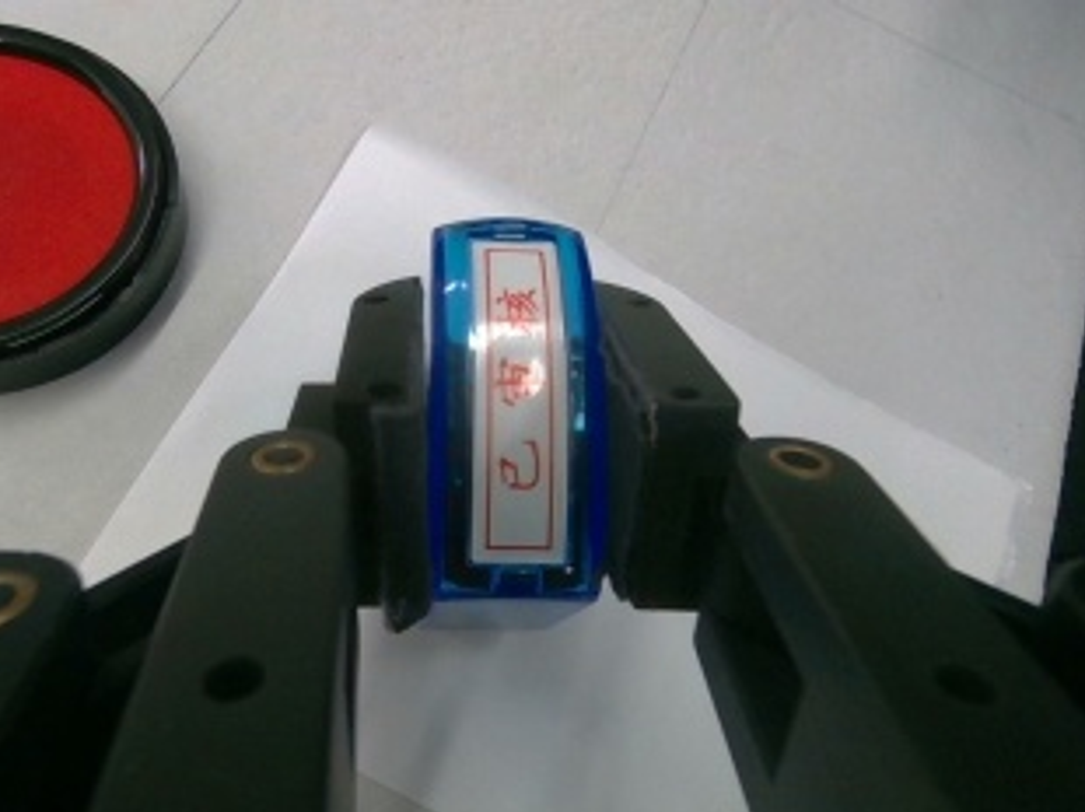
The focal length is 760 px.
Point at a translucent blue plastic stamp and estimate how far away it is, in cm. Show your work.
Position in the image: (516, 435)
Edge pixels: (512, 222), (521, 596)
Size in the image = √((521 − 512)² + (596 − 222)²) = 374 px
True size ≈ 5.0 cm
Depth = focal length × true size / size in the image = 760 × 5.0 / 374 = 10.2 cm
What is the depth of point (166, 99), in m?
0.152
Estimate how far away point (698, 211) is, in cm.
16.1
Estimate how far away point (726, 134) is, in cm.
16.9
